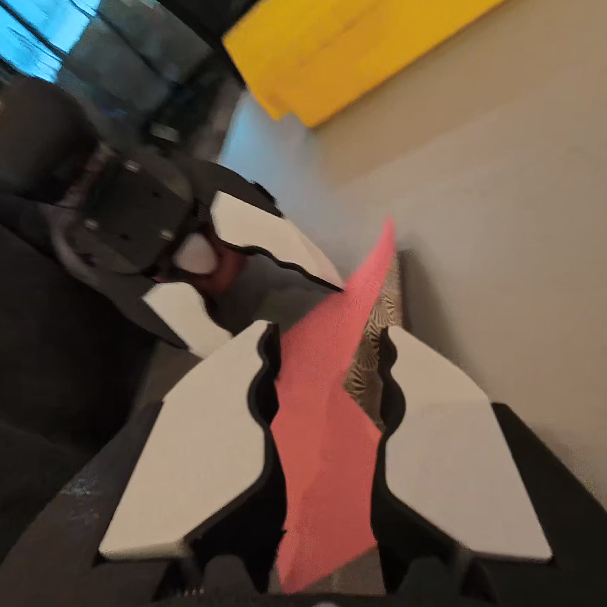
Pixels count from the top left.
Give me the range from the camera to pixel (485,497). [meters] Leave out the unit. 0.063
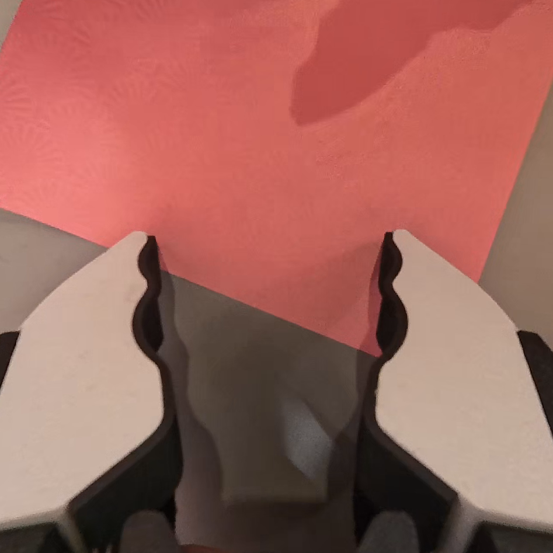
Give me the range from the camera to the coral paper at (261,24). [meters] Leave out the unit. 0.150
